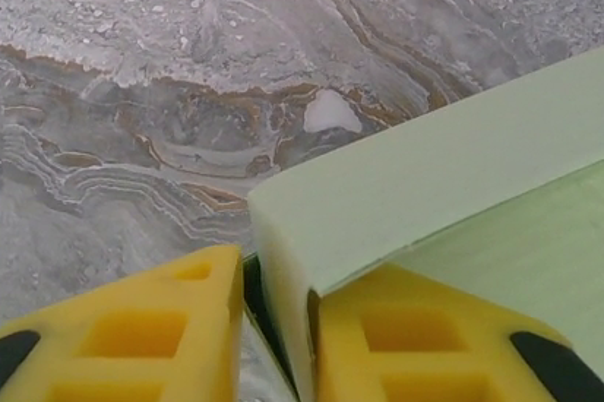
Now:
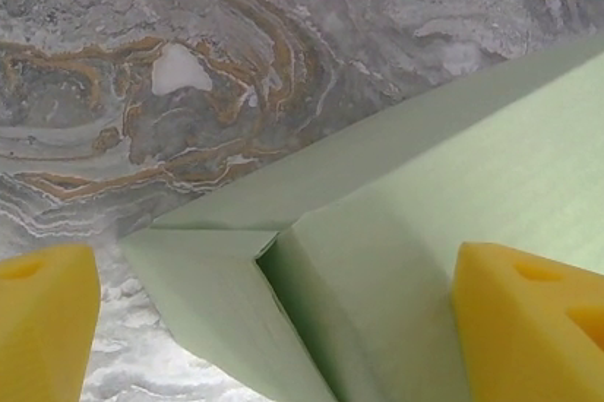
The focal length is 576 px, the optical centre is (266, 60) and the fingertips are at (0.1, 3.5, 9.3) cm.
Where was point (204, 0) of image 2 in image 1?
[358, 55]
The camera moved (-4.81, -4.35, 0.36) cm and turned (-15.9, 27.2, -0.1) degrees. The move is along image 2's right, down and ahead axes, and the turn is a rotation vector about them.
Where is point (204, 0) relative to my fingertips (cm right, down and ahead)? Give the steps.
In image 1: (358, 55)
Lens distortion: small
Corrected for the turn = (358, 55) rotated by (15.9, -27.2, 0.1) degrees = (74, -116)
Parallax in x = 74 - 204 = -130 px
Pixels from centre = 74 - 266 = -192 px
Depth = (focal length * move right - pixels from centre * move ahead) / parallax = (576 * (-4.81) - (-192) * 0.36) / (-130) = (-2770.56 - (-69.12)) / (-130) = -2701.44 / (-130) = 20.8 cm
Right of the camera = (x - centre x) * depth / focal length = (204 - 266) * 20.8 / 576 = -2.2 cm
Down from the camera = (y - centre y) * depth / focal length = (0 - 60) * 20.8 / 576 = -2.2 cm
Offset = (right, down, depth) - fingertips = (-2.2, -2.2, 20.8) - (0.1, 3.5, 9.3) = (-2.3, -5.7, 11.5) cm
Between the fingers? no
